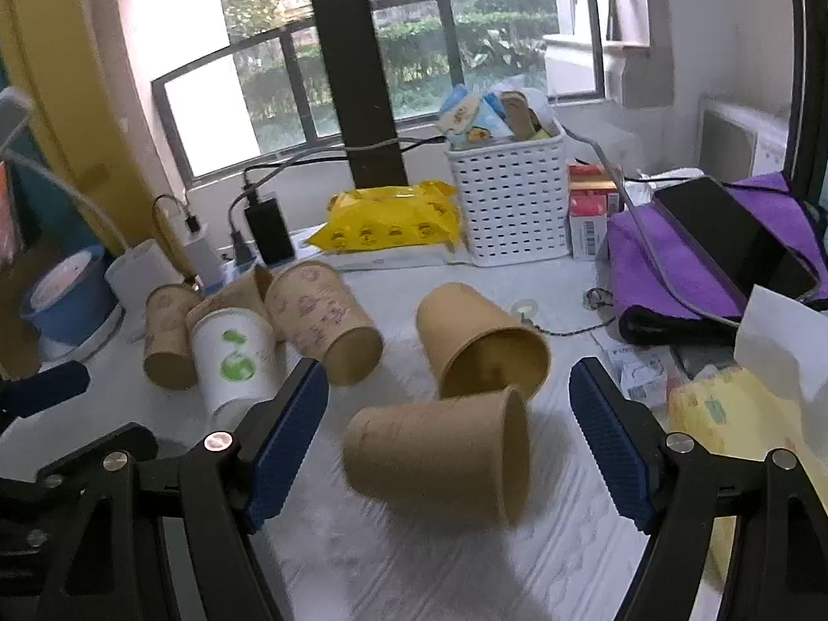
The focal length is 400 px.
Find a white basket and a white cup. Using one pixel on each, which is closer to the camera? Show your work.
White basket: pixel (512, 187), depth ≈ 32.1 cm
White cup: pixel (230, 341), depth ≈ 24.5 cm
Compare the depths: 24.5 < 32.1
Closer to the camera: white cup
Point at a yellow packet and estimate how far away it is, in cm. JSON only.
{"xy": [384, 216], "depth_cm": 36.5}
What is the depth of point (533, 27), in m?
1.77
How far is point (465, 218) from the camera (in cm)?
34.6
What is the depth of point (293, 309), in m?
0.27
